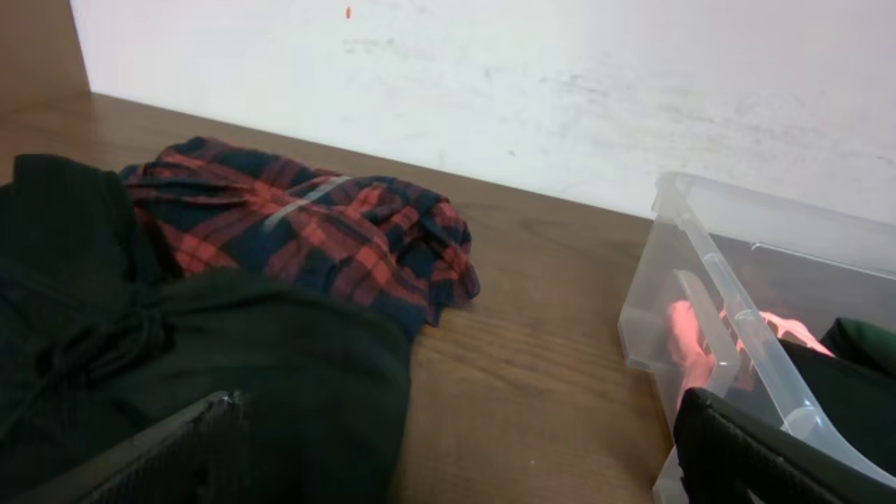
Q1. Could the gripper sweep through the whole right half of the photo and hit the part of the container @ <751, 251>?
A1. yes

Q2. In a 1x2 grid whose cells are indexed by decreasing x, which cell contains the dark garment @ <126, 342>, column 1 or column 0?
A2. column 1

